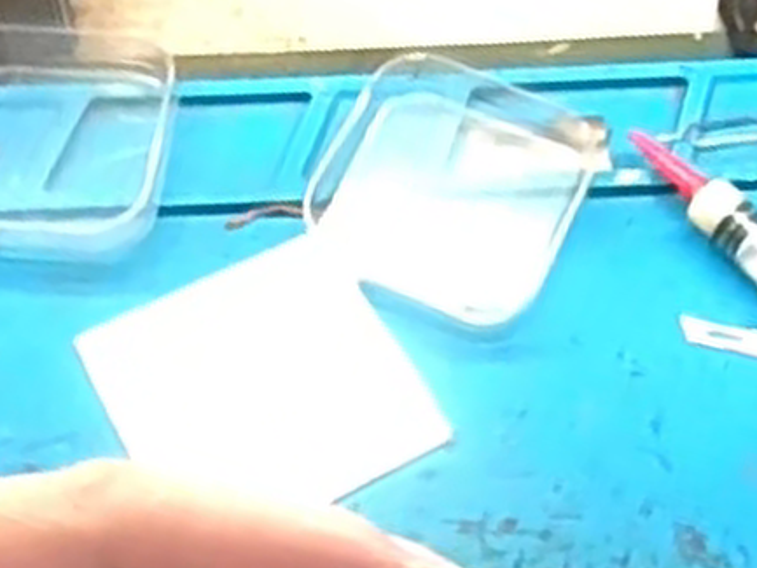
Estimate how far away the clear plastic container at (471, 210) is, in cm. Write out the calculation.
Opposite edges: (331, 141), (560, 251)
True span ≈ 6.6 cm
Span in pixels = √((560 - 331)² + (251 - 141)²) = 254 px
Focal length ≈ 1400 px
Depth = focal length · true span / span in pixels = 1400 · 6.6 / 254 = 36.4 cm
